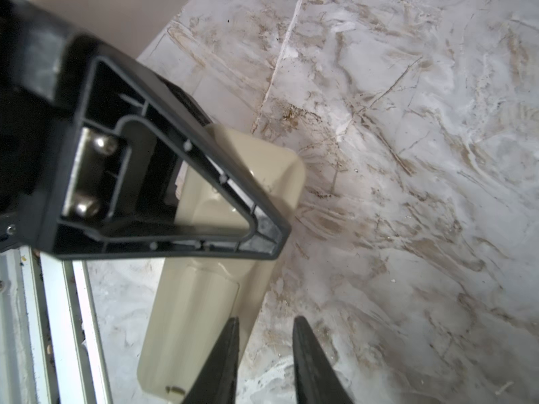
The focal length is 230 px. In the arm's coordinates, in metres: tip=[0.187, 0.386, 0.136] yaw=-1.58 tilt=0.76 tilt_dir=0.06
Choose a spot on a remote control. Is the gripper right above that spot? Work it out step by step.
Remote control: at (200, 315)
Spot straight below the gripper: (271, 298)
Offset right in the image ≈ -0.027 m
Offset up in the image ≈ 0.005 m (as if seen from straight overhead; perspective puts the point's pixel below the landing spot)
Image right, in the arm's axes = (cos(yaw), sin(yaw)) = (cos(-1.58), sin(-1.58)) = (-0.009, -1.000)
Image up, in the arm's axes = (-sin(yaw), cos(yaw)) = (1.000, -0.009)
Move = offset right × image right + offset up × image up = -0.027 × (-0.009, -1.000) + 0.005 × (1.000, -0.009) = (0.005, 0.027) m
Target = tip + move = (0.187, 0.386) + (0.005, 0.027) = (0.192, 0.413) m
Length of the move = √(0.005² + 0.027²) = 0.027 m
Lined up (within 0.02 m)? 0.027 ≥ 0.02, so no
